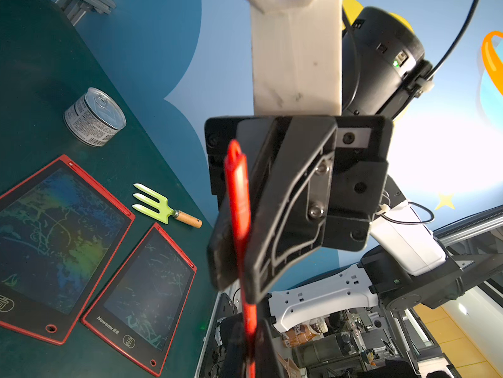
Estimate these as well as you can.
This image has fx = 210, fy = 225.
* **lateral correction for the writing tablet at (33,249):** Left
* **gripper lateral delta to the tin can at (94,118):** 25.8 cm to the left
* **depth to the writing tablet at (33,249):** 25.1 cm
* **fingertip plane to the tin can at (94,118):** 31.4 cm
* **Wrist image vertical direction from the gripper axis for the tin can at (94,118):** Up
